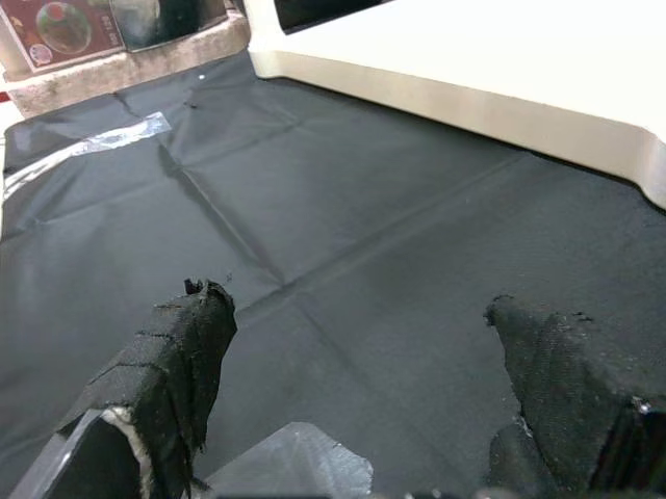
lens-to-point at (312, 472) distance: 6 in.
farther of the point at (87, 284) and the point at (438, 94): The point at (438, 94).
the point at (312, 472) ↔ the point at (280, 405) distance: 1 in.
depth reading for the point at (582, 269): 8 in.
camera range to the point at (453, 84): 13 in.
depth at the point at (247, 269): 9 in.
